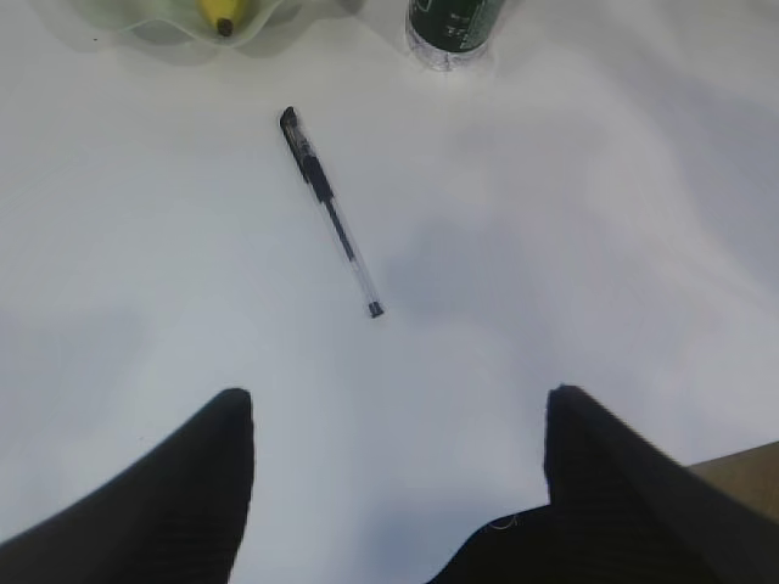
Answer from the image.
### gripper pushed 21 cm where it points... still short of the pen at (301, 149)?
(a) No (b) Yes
(b)

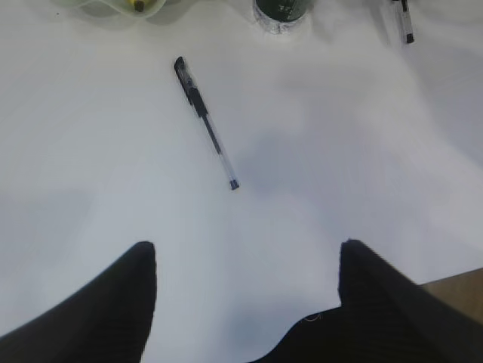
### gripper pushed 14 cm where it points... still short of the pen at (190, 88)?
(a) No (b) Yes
(b)

